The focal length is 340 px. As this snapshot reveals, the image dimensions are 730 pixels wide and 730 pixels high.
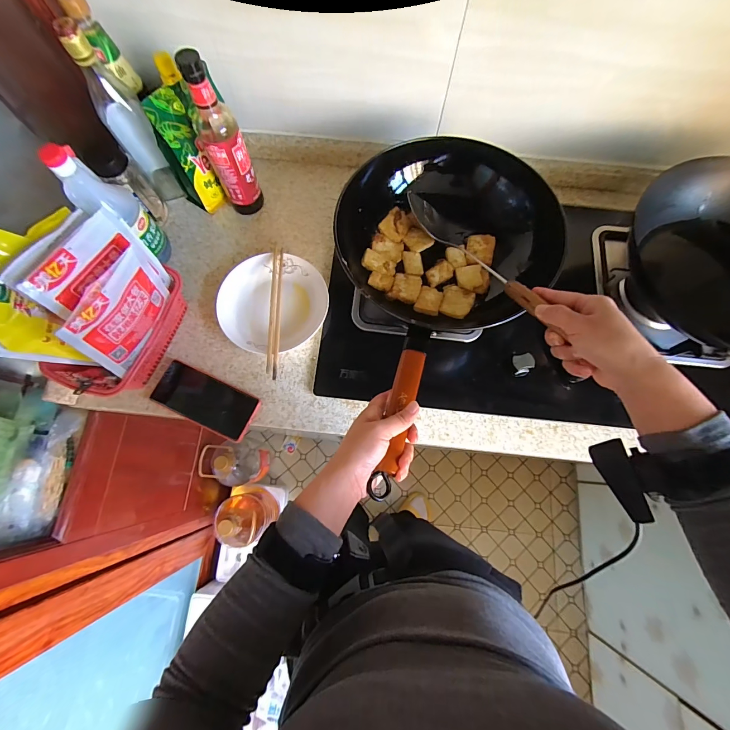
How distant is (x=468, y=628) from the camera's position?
293 mm

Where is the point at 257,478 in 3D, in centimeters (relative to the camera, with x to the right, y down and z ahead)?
(-36.5, 38.4, 115.7)

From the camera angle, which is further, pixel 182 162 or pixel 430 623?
pixel 182 162

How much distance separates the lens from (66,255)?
15.90 inches

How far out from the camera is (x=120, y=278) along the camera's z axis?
1.409 feet

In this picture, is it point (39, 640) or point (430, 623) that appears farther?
point (39, 640)

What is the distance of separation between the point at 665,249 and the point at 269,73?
1028mm

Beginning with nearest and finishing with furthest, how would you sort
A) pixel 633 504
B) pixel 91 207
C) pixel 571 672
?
pixel 633 504 → pixel 91 207 → pixel 571 672

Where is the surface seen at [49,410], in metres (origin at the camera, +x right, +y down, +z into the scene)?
(-0.499, 0.072, 0.540)

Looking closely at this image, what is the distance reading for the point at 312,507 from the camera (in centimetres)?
31.2

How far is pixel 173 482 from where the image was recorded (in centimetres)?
88.5

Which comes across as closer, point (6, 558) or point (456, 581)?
point (456, 581)

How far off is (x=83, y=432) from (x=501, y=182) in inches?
31.09

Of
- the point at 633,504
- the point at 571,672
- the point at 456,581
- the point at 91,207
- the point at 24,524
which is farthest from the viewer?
the point at 571,672

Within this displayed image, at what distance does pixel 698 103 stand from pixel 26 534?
4.113ft

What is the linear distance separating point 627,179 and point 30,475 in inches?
45.36

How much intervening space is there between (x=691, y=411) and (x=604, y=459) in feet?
0.265

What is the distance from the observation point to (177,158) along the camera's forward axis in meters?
0.543

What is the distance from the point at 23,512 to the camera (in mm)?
515

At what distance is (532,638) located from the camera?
329 mm

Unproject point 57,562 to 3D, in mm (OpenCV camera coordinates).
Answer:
(-496, 318, 552)

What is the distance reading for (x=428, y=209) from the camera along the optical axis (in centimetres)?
57.0

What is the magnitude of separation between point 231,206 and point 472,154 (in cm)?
43.7
